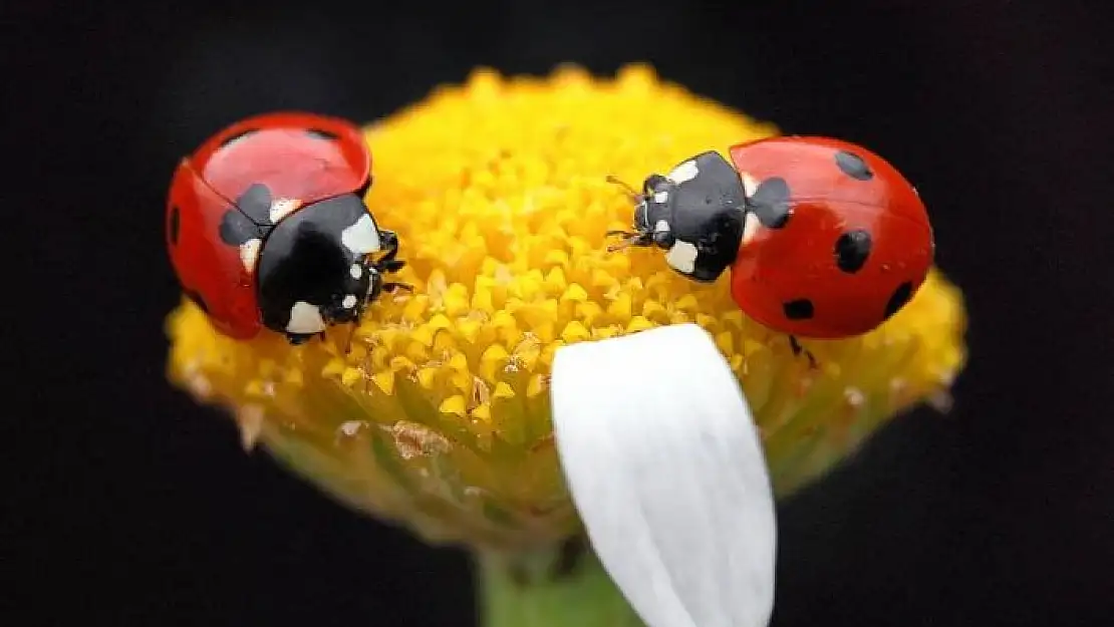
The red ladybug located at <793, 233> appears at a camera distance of 5.3 centimeters.
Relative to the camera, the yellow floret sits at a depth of 5.3 centimeters.
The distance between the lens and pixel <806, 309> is 5.2 centimeters.
